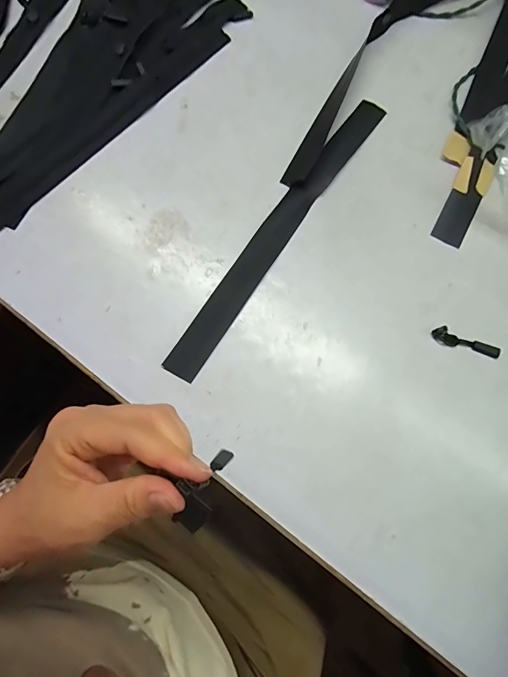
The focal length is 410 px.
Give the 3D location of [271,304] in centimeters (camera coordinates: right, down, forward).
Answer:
(1.6, -3.2, 38.7)

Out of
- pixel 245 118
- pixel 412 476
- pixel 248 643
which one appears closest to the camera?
pixel 412 476

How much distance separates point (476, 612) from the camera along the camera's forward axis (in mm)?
323

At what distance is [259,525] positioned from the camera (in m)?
0.45

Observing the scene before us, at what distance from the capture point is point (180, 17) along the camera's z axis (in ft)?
1.57

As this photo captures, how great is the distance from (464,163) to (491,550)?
1.186 ft

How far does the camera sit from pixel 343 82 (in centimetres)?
45.5

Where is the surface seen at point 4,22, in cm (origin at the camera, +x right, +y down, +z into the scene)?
(-27.8, -35.2, 46.2)

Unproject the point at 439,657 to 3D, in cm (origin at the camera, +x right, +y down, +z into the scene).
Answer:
(14.1, 24.3, 31.5)

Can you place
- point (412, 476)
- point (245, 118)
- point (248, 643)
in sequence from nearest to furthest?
1. point (412, 476)
2. point (248, 643)
3. point (245, 118)

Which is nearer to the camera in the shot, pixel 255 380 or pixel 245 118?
pixel 255 380

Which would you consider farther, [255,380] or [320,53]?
[320,53]

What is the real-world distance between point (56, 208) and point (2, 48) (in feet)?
0.70

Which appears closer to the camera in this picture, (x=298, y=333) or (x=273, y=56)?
(x=298, y=333)

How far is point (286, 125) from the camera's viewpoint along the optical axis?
0.44 meters

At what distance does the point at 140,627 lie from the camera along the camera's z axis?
30.1 cm

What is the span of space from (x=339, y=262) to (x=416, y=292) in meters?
0.08

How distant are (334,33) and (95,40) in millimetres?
271

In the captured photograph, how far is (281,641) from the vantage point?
403mm

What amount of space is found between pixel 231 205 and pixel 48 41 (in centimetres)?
28.9

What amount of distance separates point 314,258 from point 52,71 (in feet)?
1.16

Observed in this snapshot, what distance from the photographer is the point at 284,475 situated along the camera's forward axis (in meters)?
0.35

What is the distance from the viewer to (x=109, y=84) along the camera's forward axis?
43.9 cm
